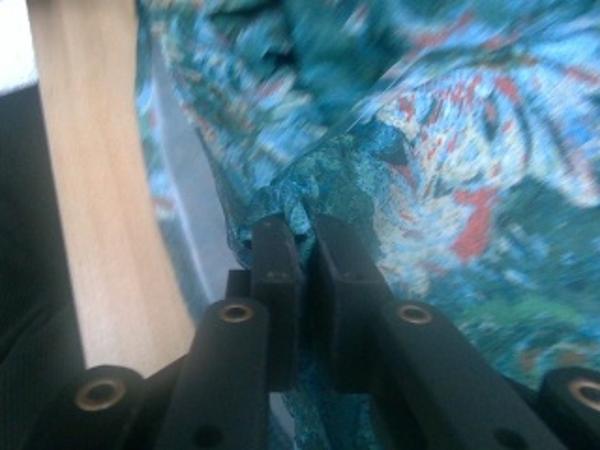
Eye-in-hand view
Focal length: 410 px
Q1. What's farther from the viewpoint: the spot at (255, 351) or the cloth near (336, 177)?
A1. the cloth near (336, 177)

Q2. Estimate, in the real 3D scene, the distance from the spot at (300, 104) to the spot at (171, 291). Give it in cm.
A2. 9.8 cm

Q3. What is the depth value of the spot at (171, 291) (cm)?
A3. 14.6 cm

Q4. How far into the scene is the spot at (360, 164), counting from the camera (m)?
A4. 0.131 m

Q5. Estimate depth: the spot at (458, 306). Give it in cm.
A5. 12.9 cm

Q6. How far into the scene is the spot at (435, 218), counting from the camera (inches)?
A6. 5.4 in

